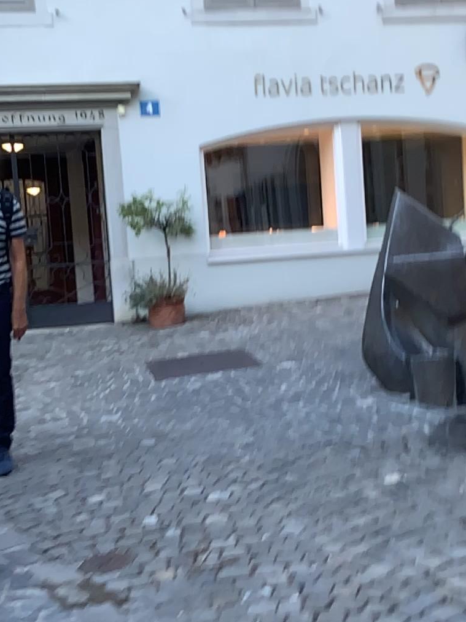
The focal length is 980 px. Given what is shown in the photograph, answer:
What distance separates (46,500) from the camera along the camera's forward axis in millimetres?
4600

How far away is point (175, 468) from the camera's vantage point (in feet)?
15.9

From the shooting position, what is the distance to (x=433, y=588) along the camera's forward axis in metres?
3.11

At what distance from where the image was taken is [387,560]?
3.37 m

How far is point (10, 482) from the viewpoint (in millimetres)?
4951

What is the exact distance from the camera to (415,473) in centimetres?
428

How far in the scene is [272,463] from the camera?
4.68m

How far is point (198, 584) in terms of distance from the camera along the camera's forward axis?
3.41m
